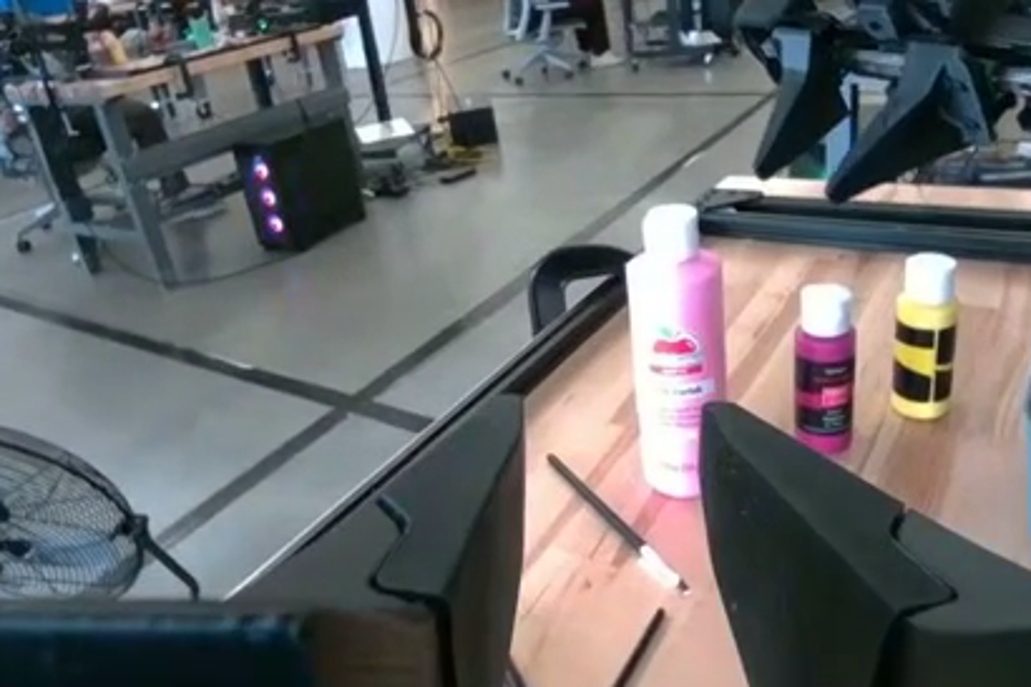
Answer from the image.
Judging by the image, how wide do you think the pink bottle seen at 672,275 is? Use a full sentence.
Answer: The true width of the pink bottle seen at 672,275 is 4.8 cm.
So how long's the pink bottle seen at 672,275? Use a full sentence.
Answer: From one end to the other, the pink bottle seen at 672,275 is roughly 16.4 cm.
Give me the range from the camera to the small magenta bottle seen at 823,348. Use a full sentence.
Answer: The distance from the camera to the small magenta bottle seen at 823,348 is 45.2 cm.
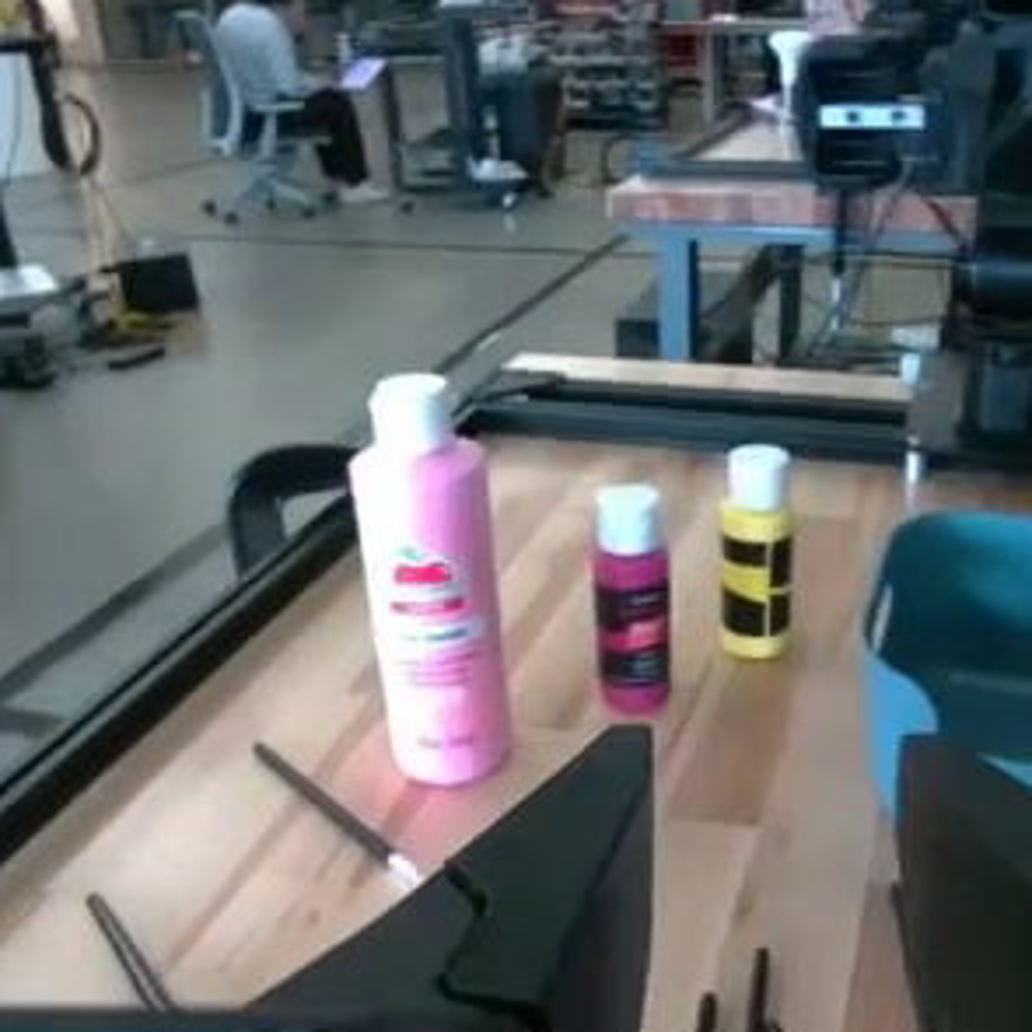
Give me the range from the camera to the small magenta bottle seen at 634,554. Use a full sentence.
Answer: The distance from the camera to the small magenta bottle seen at 634,554 is 47.3 cm.
